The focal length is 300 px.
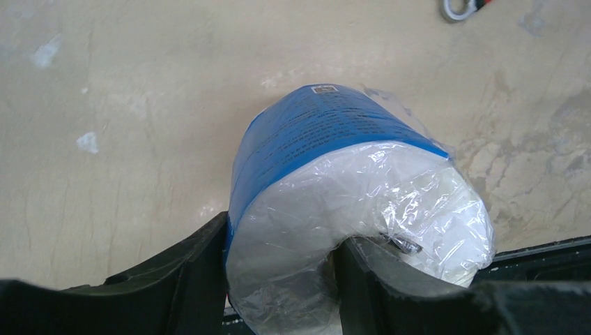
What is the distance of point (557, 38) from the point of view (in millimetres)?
298

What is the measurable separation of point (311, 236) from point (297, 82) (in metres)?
0.19

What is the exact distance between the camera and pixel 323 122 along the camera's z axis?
0.12 metres

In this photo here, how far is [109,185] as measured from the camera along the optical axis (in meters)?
0.26

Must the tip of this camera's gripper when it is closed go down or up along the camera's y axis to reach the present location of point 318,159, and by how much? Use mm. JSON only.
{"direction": "up", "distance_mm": 27}

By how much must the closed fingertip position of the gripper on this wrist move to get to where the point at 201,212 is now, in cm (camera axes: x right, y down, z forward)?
(-8.2, 1.6, 12.8)

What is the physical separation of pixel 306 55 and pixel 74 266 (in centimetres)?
27.9

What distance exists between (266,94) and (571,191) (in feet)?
1.21

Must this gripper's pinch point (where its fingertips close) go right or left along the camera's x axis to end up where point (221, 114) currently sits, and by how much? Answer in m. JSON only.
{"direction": "left", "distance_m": 0.059}

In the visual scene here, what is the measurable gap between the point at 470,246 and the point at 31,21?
31.6cm

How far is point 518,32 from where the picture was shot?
0.29 m

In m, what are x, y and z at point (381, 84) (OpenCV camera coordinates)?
(0.076, -0.078, 0.277)

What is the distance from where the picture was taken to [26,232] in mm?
254

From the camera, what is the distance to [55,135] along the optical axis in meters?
0.24

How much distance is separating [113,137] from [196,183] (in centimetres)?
7.7

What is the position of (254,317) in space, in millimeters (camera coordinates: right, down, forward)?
(-18, 58, 117)

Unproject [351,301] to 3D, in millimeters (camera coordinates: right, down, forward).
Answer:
(16, 40, 91)

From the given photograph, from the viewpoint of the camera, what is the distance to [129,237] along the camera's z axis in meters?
0.27

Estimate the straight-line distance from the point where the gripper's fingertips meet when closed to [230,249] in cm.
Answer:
4.8

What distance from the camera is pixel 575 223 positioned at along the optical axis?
359mm

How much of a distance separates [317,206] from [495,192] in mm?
309

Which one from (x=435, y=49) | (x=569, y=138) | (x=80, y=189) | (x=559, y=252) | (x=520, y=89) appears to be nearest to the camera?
(x=80, y=189)

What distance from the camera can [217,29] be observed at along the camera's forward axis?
24.3cm

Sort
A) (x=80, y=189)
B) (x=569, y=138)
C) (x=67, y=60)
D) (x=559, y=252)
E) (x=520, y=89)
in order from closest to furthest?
(x=67, y=60) → (x=80, y=189) → (x=520, y=89) → (x=569, y=138) → (x=559, y=252)

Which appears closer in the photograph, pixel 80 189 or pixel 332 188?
pixel 332 188

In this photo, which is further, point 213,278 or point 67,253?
point 67,253

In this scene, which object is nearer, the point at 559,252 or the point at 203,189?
the point at 203,189
